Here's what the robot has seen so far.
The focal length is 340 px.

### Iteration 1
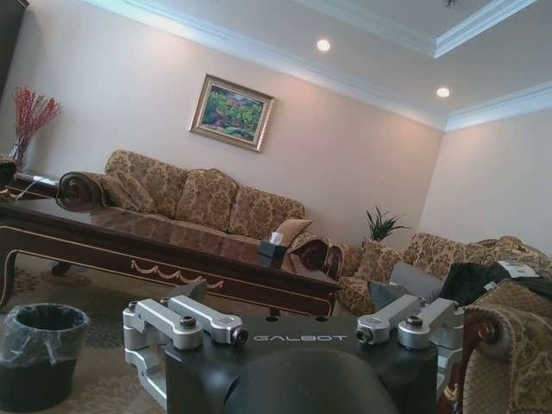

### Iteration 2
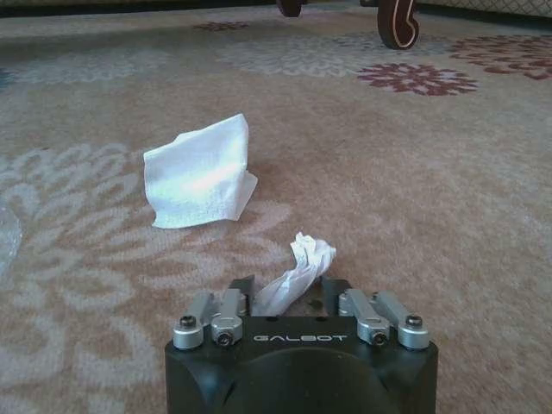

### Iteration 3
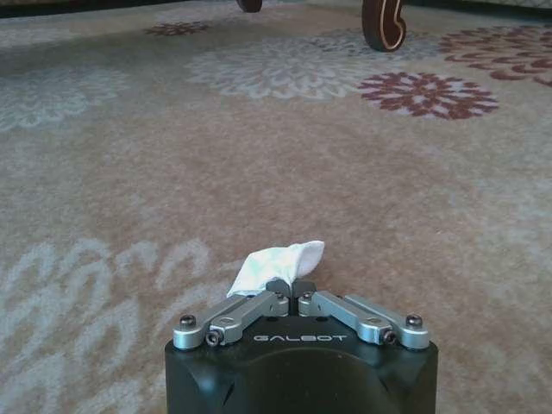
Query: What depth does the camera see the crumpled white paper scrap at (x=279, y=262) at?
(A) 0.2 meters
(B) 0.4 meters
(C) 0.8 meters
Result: A
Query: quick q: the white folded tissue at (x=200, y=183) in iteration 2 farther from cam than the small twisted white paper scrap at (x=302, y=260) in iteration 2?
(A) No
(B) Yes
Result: B
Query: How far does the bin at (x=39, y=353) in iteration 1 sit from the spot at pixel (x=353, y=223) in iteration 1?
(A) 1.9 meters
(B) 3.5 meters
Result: B
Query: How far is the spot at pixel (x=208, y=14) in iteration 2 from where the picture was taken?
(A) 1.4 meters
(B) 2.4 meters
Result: A
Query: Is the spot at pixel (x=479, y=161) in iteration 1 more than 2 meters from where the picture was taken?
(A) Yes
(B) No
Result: A
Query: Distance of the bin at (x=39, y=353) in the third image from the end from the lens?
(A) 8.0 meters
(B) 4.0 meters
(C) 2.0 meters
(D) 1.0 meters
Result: D
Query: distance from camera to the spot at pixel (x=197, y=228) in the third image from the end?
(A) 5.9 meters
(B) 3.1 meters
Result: B
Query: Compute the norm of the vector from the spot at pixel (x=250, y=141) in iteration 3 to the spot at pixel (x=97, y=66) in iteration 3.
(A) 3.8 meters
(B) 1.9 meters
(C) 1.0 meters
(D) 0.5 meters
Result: D
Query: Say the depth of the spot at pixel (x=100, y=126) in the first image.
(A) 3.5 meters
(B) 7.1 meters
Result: A
